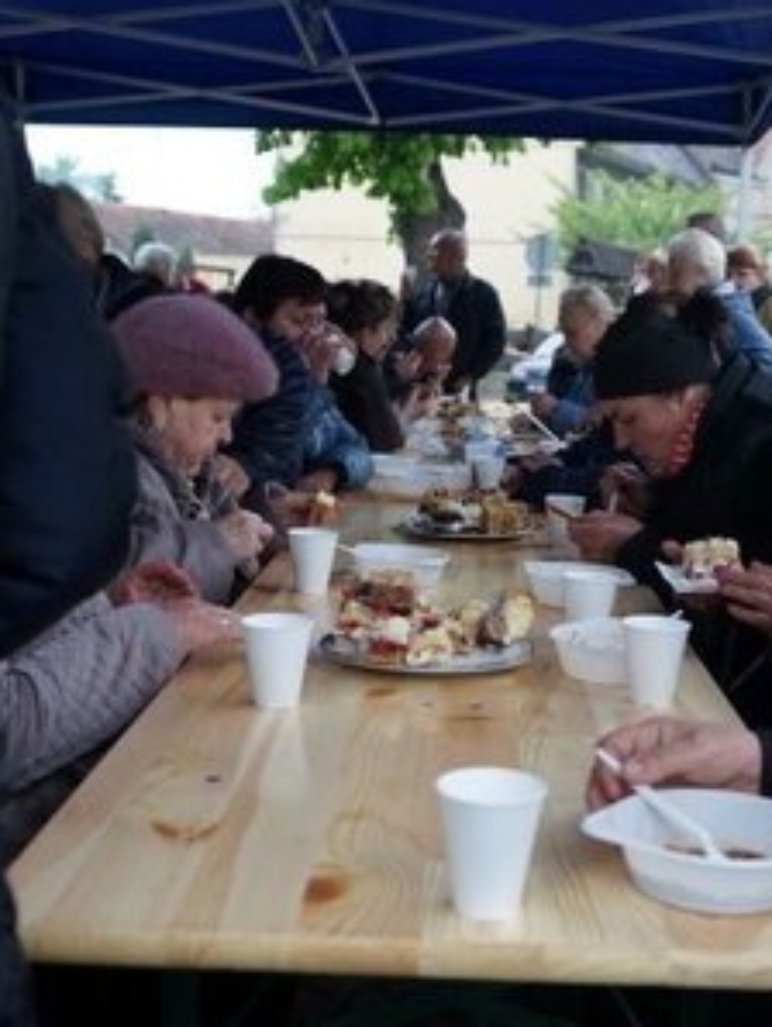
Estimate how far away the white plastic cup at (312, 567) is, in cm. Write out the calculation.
Edge pixels: (312, 526), (312, 599)
Physical span ≈ 15.0 cm
Apparent span = 599 − 526 = 73 px
Focal length ≈ 1480 px
Distance = focal length × physical span ÷ apparent span = 1480 × 15.0 ÷ 73 = 304.1 cm
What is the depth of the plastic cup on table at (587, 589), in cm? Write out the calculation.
Edge pixels: (562, 593), (618, 593)
Physical span ≈ 10.8 cm
Apparent span = 618 − 562 = 56 px
Distance = focal length × physical span ÷ apparent span = 1480 × 10.8 ÷ 56 = 285.4 cm
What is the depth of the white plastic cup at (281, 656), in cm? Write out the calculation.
Edge pixels: (277, 612), (277, 712)
Physical span ≈ 14.6 cm
Apparent span = 712 − 612 = 100 px
Distance = focal length × physical span ÷ apparent span = 1480 × 14.6 ÷ 100 = 216.1 cm
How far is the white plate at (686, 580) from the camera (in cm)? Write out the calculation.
Edge pixels: (657, 571), (718, 586)
Physical span ≈ 12.1 cm
Apparent span = √((718 − 657)² + (586 − 571)²) = 63 px
Distance = focal length × physical span ÷ apparent span = 1480 × 12.1 ÷ 63 = 284.3 cm
